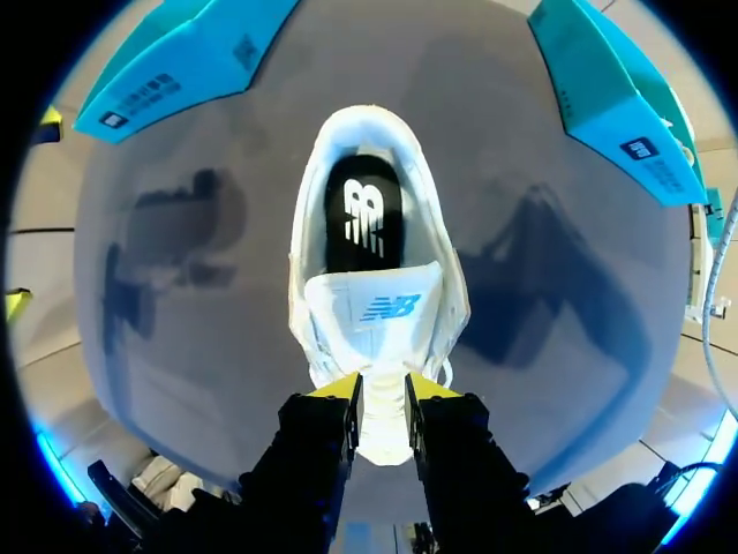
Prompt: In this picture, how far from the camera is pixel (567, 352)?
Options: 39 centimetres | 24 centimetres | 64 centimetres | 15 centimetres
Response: 24 centimetres

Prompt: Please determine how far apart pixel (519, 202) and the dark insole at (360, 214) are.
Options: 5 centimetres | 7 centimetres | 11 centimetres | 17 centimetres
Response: 17 centimetres

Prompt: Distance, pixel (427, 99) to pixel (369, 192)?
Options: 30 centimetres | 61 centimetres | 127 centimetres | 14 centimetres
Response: 14 centimetres

